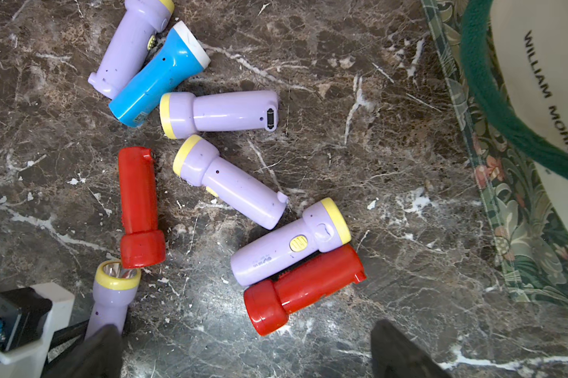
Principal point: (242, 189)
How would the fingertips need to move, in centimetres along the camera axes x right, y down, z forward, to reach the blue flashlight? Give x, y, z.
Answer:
(-6.4, -17.2, 17.2)
